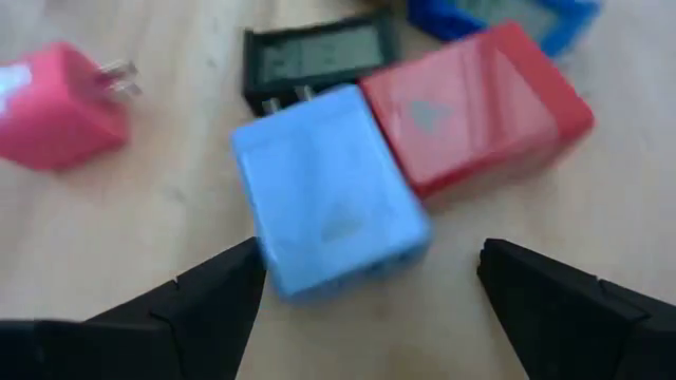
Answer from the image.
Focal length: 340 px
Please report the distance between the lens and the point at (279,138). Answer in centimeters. 9.5
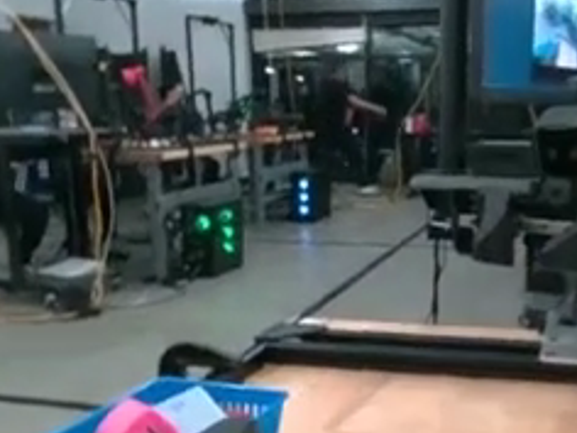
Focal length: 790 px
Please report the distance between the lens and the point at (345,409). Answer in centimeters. 68.4
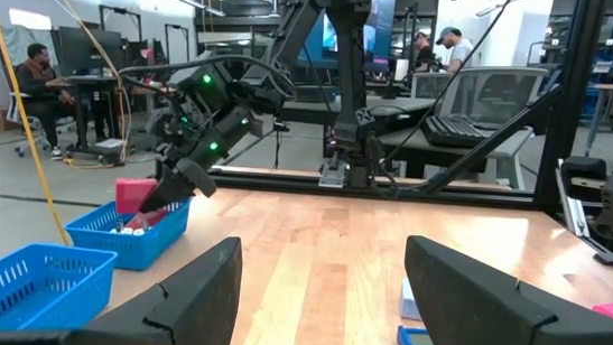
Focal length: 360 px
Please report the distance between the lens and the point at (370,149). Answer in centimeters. 74.5
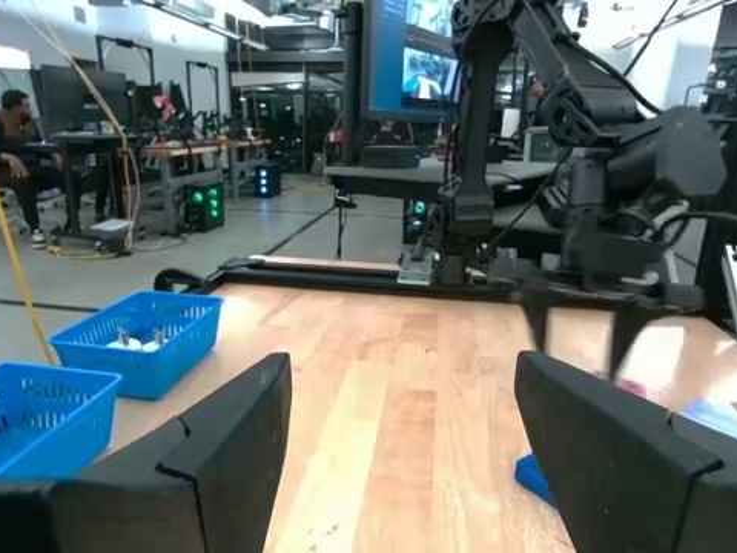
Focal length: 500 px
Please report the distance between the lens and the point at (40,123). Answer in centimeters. 366.0
